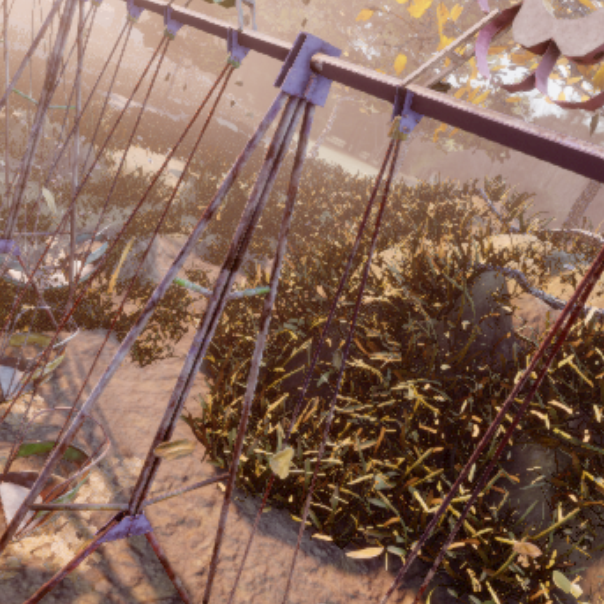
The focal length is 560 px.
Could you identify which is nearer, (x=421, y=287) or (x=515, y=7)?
(x=515, y=7)

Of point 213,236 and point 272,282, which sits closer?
point 272,282

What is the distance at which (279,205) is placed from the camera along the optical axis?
22.3 metres

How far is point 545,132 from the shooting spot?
2.66 metres

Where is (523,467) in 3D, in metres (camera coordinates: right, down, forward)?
(3.64, 2.69, 9.62)

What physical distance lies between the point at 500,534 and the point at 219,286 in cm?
640

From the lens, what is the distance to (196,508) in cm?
838

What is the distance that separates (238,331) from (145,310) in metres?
7.62

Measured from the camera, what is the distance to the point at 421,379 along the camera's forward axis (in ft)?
32.1

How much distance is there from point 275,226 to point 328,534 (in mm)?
14062

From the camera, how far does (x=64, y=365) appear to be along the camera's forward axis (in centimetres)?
1027

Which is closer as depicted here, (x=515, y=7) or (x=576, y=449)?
(x=515, y=7)

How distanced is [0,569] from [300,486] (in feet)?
13.2

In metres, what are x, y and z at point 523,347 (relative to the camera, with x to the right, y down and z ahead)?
(4.03, 0.80, 10.47)

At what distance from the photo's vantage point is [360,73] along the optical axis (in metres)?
3.54

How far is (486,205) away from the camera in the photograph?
70.2 feet

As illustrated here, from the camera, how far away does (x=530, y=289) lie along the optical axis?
436 inches

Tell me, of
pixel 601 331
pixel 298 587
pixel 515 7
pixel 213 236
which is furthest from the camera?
pixel 213 236

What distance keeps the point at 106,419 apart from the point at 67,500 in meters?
2.73

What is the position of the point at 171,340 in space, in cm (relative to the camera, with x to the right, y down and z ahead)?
(-273, 77, 1177)

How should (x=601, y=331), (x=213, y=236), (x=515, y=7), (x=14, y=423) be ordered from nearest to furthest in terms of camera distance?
(x=515, y=7), (x=14, y=423), (x=601, y=331), (x=213, y=236)

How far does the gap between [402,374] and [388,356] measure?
0.88 metres

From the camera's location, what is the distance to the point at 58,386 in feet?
32.3
